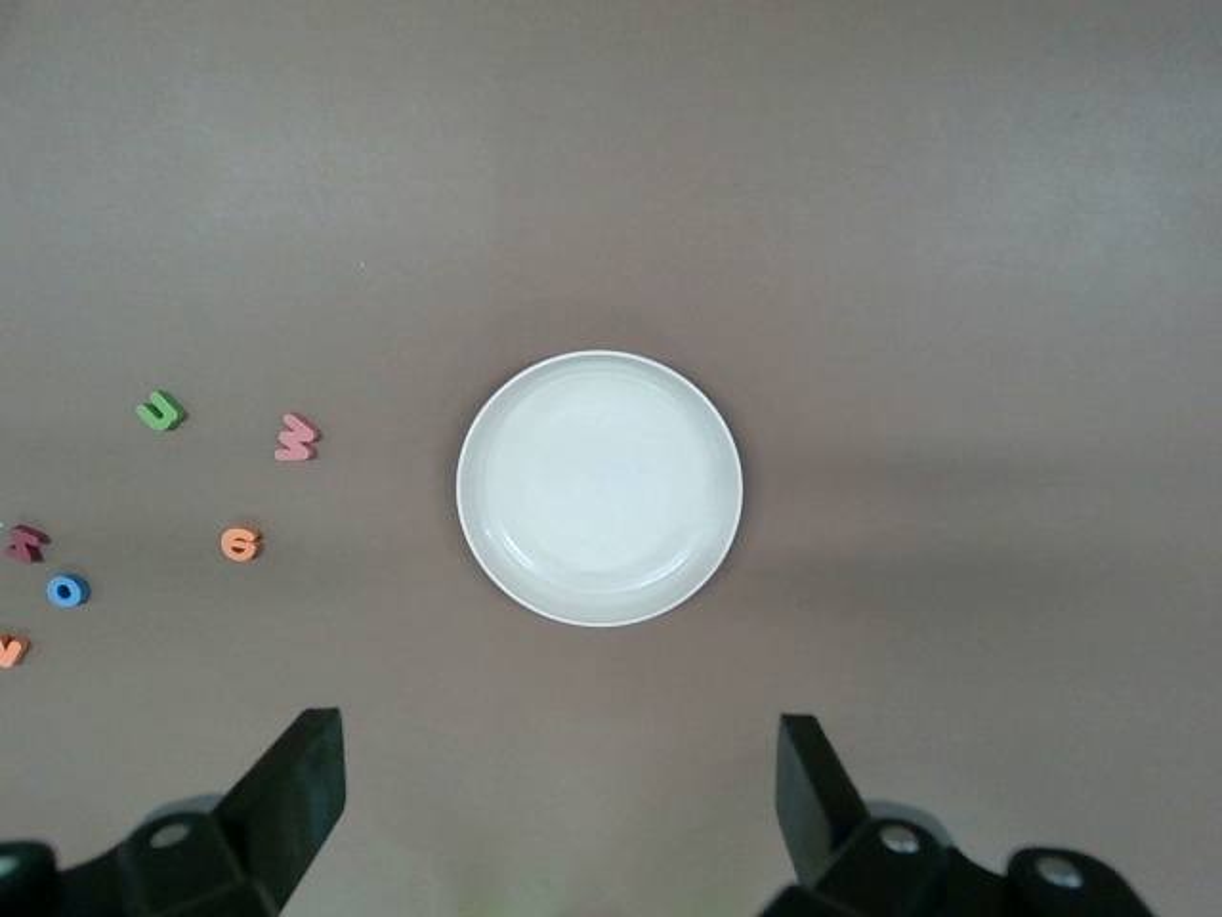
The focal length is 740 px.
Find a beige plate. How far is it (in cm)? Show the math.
Position in the image: (602, 486)
Edge pixels: (457, 489), (743, 489)
Size in pixels = 743 − 457 = 286 px
Actual size ≈ 19.9 cm
Depth = focal length × actual size / size in pixels = 740 × 19.9 / 286 = 51.5 cm
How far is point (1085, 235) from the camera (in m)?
0.49
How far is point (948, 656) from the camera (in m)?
0.56
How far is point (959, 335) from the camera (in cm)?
50.8
